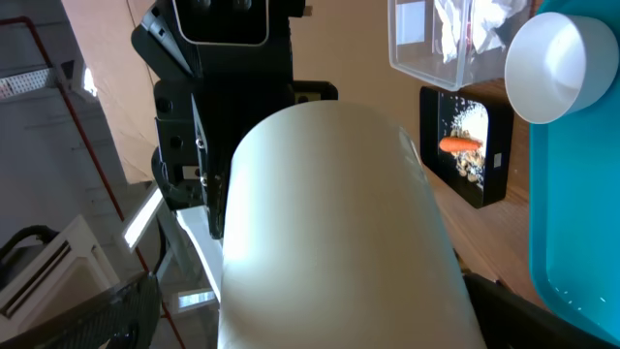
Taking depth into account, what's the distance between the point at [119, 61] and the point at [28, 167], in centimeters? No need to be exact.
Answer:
270 cm
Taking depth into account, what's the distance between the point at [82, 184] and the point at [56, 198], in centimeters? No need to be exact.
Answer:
23 cm
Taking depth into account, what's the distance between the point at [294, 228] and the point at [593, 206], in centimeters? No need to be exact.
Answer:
44 cm
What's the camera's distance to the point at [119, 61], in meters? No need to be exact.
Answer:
0.76 m
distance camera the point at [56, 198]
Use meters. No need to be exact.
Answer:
2.82 m
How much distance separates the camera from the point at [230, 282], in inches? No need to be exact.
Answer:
3 in
